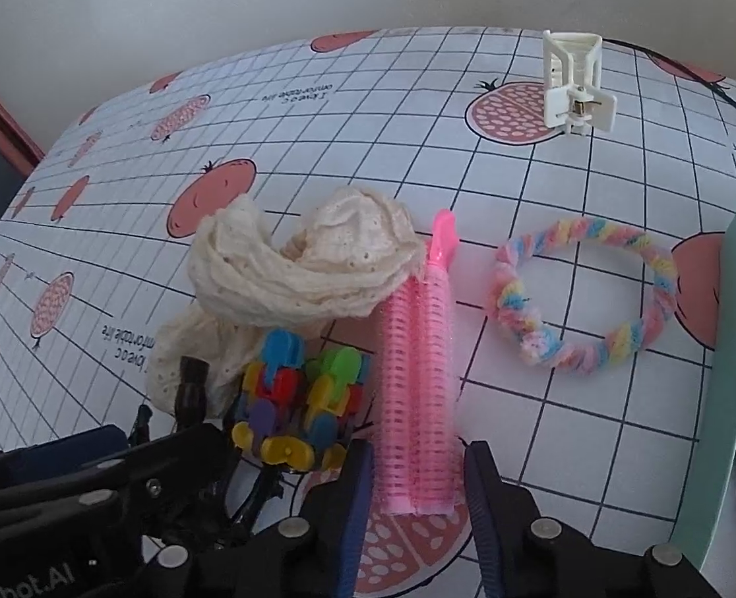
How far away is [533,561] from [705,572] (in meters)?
0.085

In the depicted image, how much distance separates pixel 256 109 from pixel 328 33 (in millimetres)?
218

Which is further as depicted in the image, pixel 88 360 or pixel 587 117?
pixel 88 360

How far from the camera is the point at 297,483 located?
5.40 inches

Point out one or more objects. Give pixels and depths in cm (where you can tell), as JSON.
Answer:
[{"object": "pink hair roller", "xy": [421, 382], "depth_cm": 11.8}, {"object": "cream lace cloth", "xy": [302, 270]}, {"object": "teal tray", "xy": [731, 343], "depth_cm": 9.5}, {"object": "pastel twisted ring", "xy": [585, 290]}, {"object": "bench", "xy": [572, 395], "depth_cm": 12.3}]

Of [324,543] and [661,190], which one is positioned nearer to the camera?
[324,543]

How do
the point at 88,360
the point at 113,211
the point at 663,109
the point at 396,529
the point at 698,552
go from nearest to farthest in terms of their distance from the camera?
the point at 698,552
the point at 396,529
the point at 663,109
the point at 88,360
the point at 113,211

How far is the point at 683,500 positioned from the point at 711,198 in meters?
0.144

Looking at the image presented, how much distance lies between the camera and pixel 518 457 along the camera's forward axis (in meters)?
0.119

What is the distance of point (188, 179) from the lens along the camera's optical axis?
27.1cm

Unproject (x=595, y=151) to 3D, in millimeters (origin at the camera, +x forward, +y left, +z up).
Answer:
(174, -113, 79)

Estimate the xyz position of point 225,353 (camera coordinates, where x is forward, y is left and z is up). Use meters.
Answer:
(0.129, 0.048, -0.017)

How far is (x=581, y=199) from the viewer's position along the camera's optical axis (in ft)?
0.532

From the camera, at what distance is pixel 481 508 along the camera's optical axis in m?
0.083

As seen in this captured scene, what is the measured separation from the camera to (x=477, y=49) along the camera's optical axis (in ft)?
0.829

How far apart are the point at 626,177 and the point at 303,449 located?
18.4 cm

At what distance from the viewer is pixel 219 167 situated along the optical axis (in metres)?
0.264

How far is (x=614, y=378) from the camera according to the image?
12.1 cm
